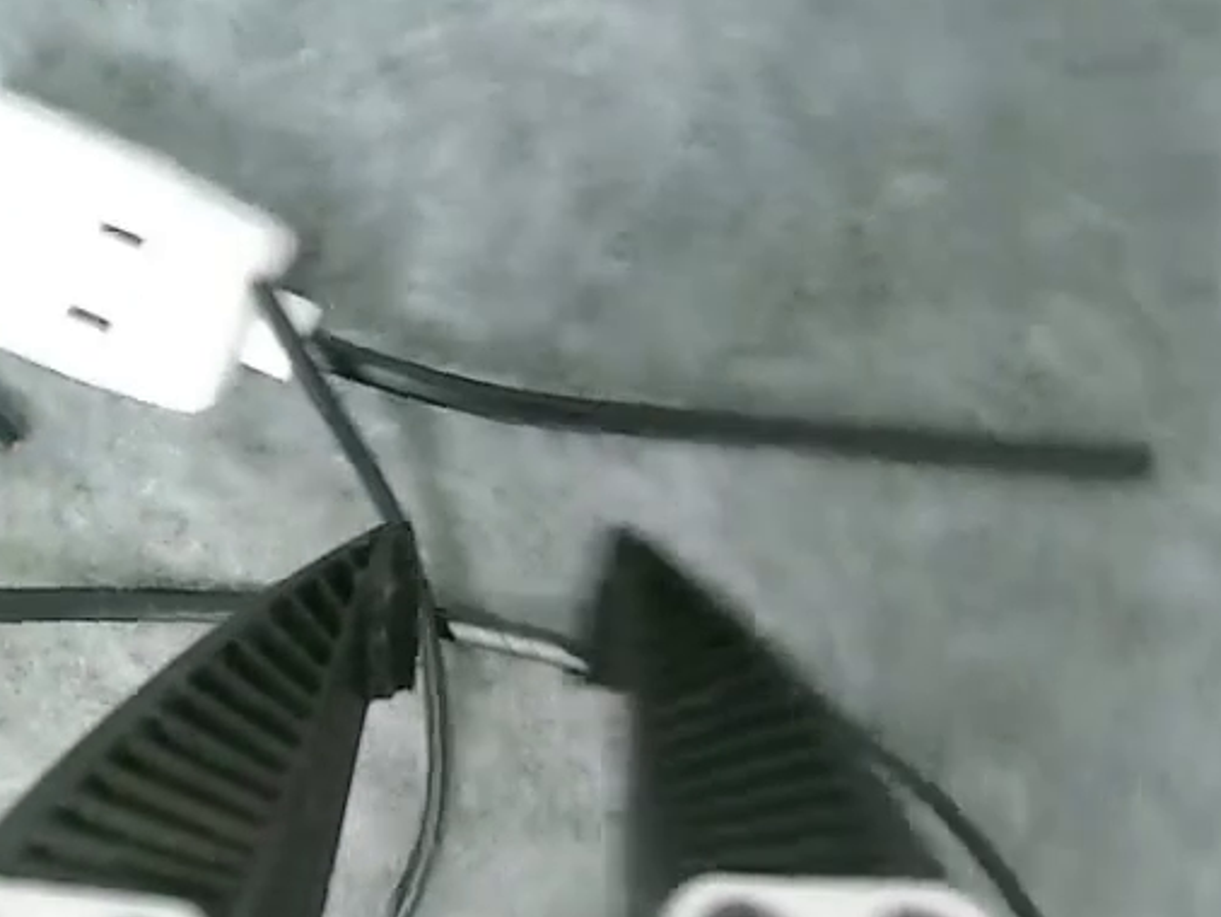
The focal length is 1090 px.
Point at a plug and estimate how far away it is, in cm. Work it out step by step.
Position in the image: (32, 230)
Endpoints: (25, 359), (120, 137)
Apparent span = sqrt((120 - 25)**2 + (359 - 137)**2) = 241 px
Actual span ~ 3.4 cm
Distance = focal length * actual span / apparent span = 1090 * 3.4 / 241 = 15.4 cm
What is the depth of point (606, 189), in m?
0.171
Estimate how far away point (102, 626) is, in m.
0.186
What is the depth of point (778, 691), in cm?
10.3
